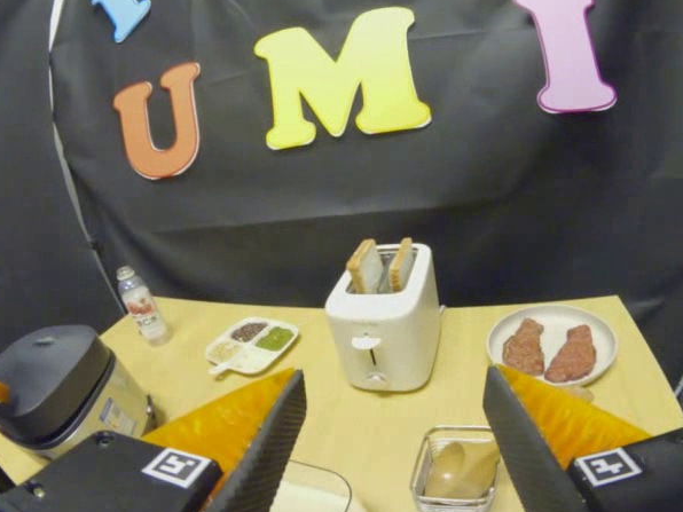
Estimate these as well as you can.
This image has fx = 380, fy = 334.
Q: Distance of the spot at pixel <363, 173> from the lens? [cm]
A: 74.4 cm or so.
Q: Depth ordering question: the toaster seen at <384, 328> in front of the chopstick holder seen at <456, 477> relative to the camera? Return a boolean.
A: false
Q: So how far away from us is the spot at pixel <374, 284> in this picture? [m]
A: 0.537 m, roughly.
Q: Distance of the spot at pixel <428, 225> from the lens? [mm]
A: About 746 mm from the camera.
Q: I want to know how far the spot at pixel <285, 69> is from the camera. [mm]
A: 699 mm.
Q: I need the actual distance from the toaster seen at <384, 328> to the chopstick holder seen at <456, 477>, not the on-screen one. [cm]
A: They're about 22.5 cm apart.
